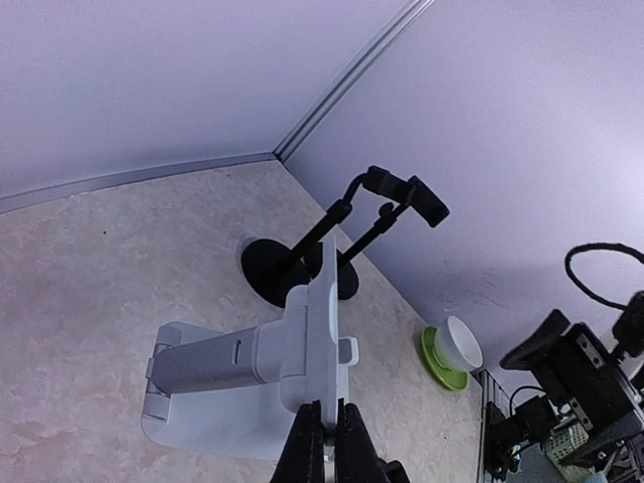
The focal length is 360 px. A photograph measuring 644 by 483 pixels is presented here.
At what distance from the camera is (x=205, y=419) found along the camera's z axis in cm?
15.0

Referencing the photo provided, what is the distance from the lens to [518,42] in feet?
1.899

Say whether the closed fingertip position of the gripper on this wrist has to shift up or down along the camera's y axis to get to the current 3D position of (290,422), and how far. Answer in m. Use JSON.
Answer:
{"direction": "down", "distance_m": 0.041}

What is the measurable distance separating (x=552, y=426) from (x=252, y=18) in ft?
2.639

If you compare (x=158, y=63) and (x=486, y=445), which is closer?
(x=158, y=63)

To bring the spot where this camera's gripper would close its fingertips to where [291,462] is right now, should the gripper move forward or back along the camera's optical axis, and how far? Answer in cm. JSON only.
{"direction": "back", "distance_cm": 2.9}

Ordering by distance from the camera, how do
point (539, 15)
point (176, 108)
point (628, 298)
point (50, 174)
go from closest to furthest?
1. point (50, 174)
2. point (176, 108)
3. point (539, 15)
4. point (628, 298)

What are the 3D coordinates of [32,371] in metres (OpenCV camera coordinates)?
(-0.230, 0.103, 0.202)

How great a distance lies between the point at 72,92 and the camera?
0.268m

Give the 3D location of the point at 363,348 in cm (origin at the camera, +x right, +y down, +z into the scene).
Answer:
(6.2, 16.4, 52.9)

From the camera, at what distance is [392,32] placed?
659 mm

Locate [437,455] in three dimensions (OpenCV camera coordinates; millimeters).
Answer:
(176, 329, 462)

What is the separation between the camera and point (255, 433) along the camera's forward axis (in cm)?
15.5

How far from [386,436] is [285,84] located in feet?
1.921

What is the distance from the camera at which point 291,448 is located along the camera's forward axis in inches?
2.74

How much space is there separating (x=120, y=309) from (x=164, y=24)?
0.951 ft

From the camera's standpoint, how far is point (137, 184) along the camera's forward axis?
0.424 metres

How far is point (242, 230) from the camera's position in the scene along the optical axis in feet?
1.703

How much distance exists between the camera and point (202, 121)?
19.50 inches

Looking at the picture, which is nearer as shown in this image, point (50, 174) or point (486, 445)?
point (50, 174)

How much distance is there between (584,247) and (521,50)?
1.433 feet

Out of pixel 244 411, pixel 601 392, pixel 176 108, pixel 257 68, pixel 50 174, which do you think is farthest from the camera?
pixel 257 68

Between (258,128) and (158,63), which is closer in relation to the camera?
(158,63)

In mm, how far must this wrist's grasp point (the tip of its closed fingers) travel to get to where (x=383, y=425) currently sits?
407

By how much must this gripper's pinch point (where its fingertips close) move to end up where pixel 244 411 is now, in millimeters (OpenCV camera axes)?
(-40, 33, 65)

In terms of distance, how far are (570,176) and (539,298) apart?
279 mm

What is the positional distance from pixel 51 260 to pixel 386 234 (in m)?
0.670
